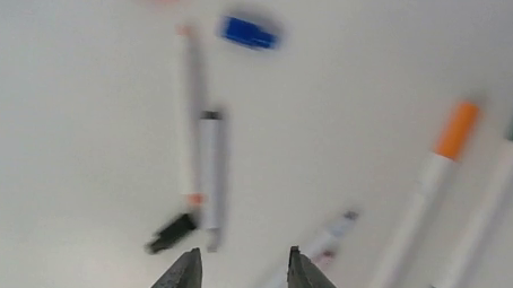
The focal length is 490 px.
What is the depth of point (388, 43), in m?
0.271
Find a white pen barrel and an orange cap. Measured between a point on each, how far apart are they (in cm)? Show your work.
White pen barrel: pixel (462, 260), depth ≈ 25.8 cm
Orange cap: pixel (459, 125), depth ≈ 25.5 cm
Difference across the image ≈ 7.1 cm
Depth difference = 25.8 - 25.5 = 0.3 cm
Straight-line distance = √(difference across the image² + depth difference²) = √(7.1² + 0.3²) = 7.1 cm
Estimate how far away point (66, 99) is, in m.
0.335
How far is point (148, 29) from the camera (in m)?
0.314
